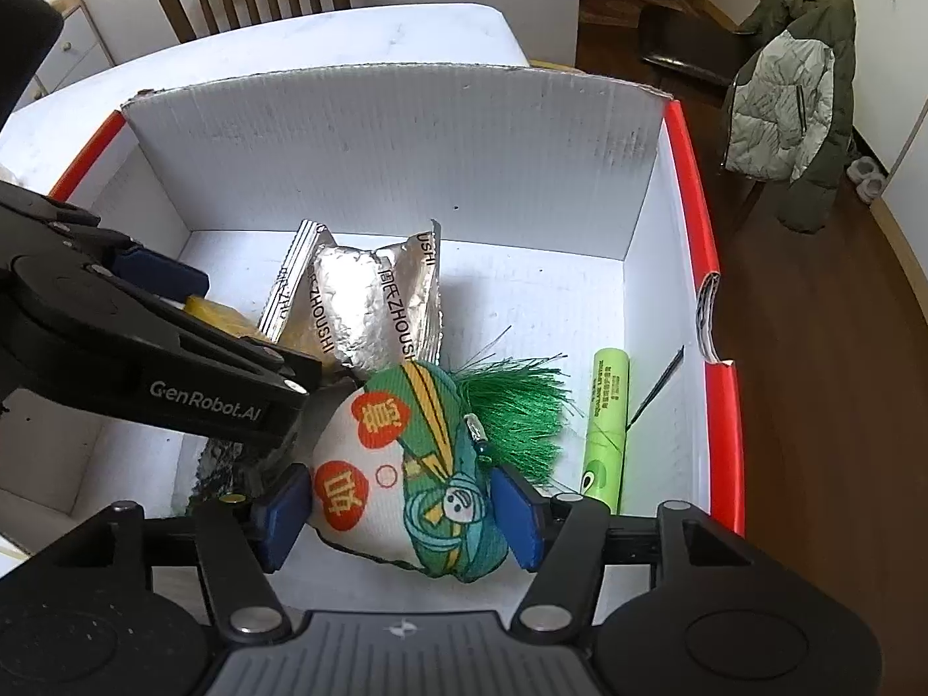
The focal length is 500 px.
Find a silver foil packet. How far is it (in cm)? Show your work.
Position in the image: (378, 299)
Edge pixels: (324, 314), (439, 290)
Size in the image = √((439 - 324)² + (314 - 290)²) = 117 px
Physical size ≈ 5.2 cm
Distance from the camera = focal length × physical size / size in the image = 500 × 5.2 / 117 = 22.2 cm
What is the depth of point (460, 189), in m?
0.235
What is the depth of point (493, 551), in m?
0.131
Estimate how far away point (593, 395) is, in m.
0.206
